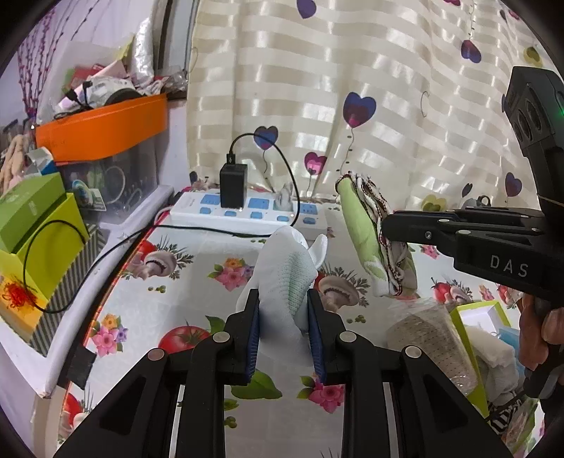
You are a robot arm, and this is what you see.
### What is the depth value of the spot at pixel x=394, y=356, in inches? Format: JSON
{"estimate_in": 2.6}

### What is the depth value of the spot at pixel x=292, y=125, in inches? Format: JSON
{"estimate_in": 12.5}

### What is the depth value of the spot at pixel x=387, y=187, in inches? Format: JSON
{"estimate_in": 14.8}

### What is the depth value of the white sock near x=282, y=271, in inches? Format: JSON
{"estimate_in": 3.9}

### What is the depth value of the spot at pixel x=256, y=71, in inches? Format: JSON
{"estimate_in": 9.9}

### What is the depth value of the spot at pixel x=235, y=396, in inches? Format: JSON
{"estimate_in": 5.5}

